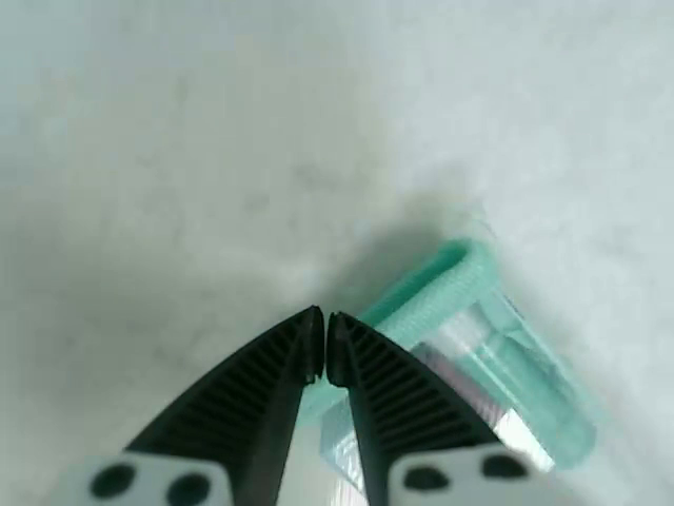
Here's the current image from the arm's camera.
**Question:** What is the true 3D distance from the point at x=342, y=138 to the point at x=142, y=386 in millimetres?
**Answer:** 105 mm.

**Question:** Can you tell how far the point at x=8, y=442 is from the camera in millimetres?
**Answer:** 162 mm.

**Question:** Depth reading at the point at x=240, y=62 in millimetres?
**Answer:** 139 mm.

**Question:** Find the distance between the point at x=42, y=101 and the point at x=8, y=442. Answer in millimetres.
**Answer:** 115 mm.

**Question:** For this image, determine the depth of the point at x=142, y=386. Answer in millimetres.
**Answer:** 159 mm.

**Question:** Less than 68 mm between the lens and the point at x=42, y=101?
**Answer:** Nope.

